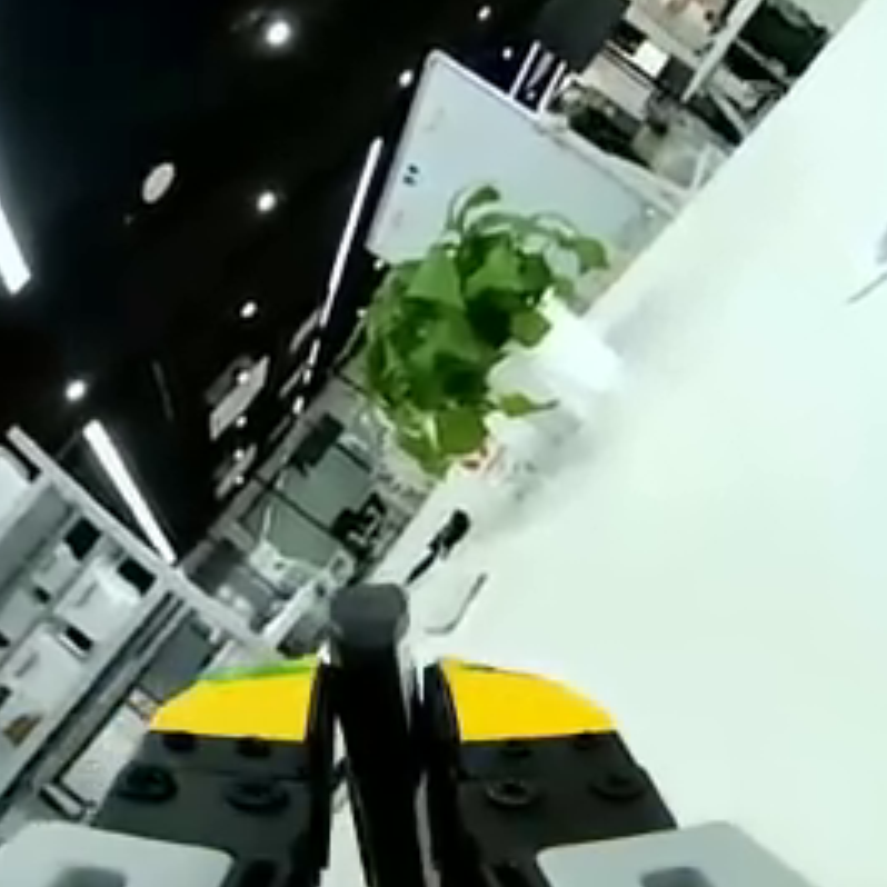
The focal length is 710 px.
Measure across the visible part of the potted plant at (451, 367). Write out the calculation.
True size ≈ 32.0 cm
Edges: (410, 454), (523, 216)
Size in pixels = √((523 - 410)² + (454 - 216)²) = 263 px
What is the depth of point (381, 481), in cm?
542.0
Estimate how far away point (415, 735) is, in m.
0.103
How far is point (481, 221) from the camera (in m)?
0.822
